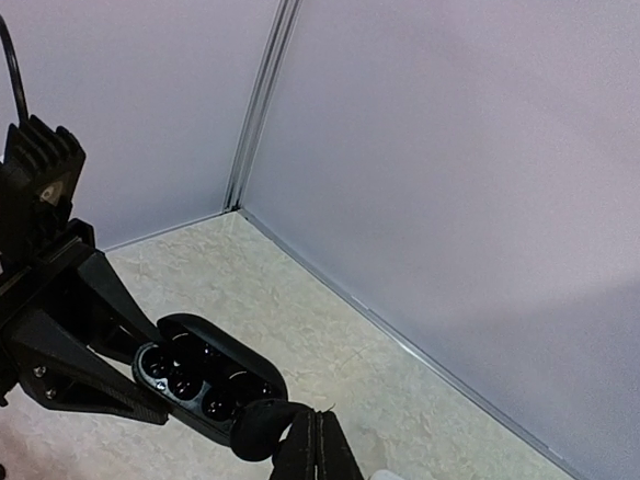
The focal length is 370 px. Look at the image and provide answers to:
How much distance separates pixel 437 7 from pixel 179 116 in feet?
1.610

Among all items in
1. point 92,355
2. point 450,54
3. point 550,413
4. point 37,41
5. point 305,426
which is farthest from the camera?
point 550,413

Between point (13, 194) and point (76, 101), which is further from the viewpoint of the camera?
point (76, 101)

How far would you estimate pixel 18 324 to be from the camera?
119mm

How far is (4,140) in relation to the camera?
385 mm

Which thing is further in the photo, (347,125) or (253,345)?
(347,125)

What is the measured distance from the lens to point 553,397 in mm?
546

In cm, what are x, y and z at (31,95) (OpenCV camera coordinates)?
(-40.3, -20.1, 38.6)

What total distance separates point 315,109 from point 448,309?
450 millimetres

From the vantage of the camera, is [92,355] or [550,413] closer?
[92,355]

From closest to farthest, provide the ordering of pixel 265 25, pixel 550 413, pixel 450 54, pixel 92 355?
pixel 92 355 < pixel 450 54 < pixel 550 413 < pixel 265 25

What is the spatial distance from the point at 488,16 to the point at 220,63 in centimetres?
47.3

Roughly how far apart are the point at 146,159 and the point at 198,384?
59.1 cm

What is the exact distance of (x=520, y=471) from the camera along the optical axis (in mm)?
498

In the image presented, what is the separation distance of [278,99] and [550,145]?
52.6 cm

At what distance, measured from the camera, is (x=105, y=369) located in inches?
5.24

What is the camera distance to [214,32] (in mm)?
570

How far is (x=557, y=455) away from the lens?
54.3 cm

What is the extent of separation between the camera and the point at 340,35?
61.1cm

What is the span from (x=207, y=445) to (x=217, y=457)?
0.020 m

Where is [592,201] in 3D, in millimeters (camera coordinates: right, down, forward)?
(399, -55, 445)

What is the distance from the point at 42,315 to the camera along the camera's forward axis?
0.419 feet

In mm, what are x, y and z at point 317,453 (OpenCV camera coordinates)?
(0, 46, 72)
